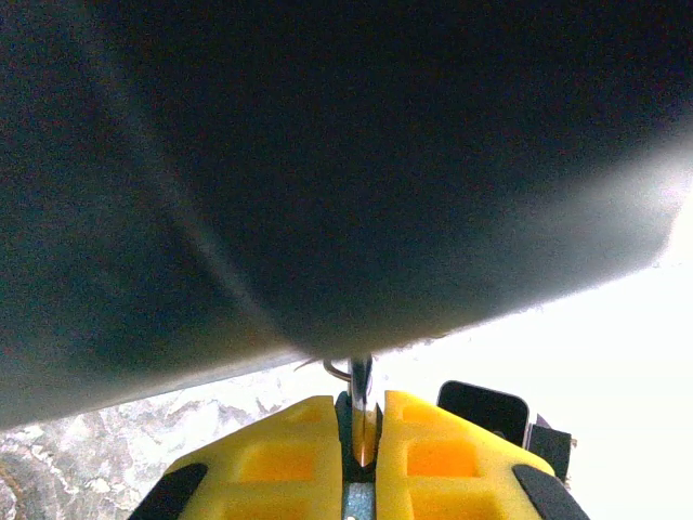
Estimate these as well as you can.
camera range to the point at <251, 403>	242 mm
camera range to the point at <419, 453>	69 mm
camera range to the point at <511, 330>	631 mm
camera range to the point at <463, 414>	172 mm
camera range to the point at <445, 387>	181 mm
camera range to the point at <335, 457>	65 mm
